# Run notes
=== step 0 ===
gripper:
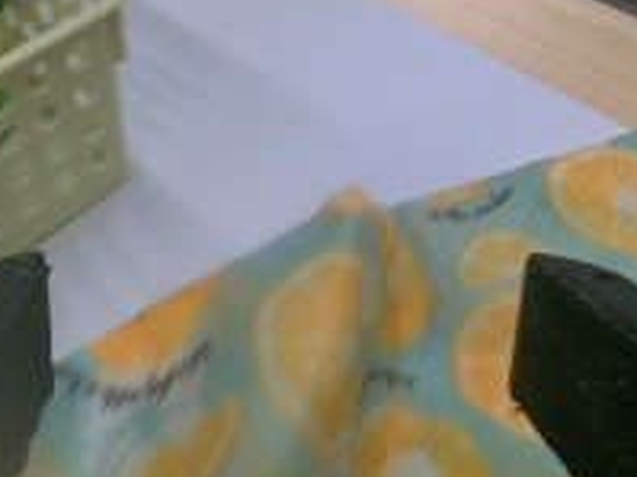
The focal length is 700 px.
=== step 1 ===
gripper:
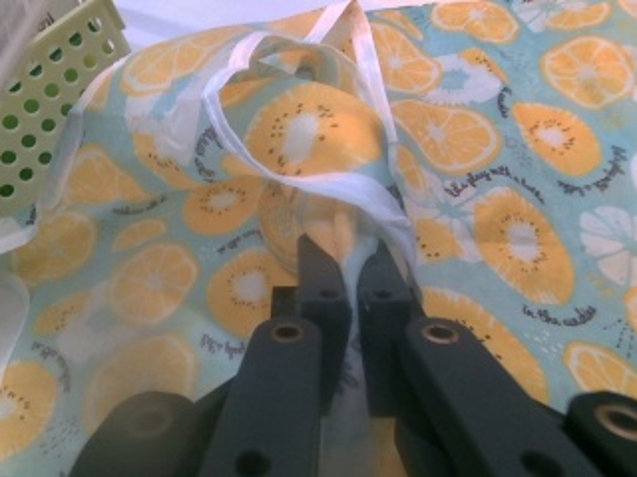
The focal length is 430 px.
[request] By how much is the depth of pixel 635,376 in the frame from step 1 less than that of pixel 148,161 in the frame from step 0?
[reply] 104 millimeters
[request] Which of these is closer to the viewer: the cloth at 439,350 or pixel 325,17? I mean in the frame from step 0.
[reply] the cloth at 439,350
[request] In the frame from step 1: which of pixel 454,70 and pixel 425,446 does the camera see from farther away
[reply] pixel 454,70
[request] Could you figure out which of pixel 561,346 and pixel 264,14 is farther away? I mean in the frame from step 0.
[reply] pixel 264,14
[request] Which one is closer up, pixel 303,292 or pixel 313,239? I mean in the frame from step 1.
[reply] pixel 303,292
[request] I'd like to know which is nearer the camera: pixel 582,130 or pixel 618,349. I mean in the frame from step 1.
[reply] pixel 618,349
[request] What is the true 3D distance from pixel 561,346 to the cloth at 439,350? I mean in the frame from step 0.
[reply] 124 millimeters
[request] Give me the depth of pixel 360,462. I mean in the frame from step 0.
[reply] 196 millimeters
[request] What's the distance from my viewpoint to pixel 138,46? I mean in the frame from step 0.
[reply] 316 millimeters
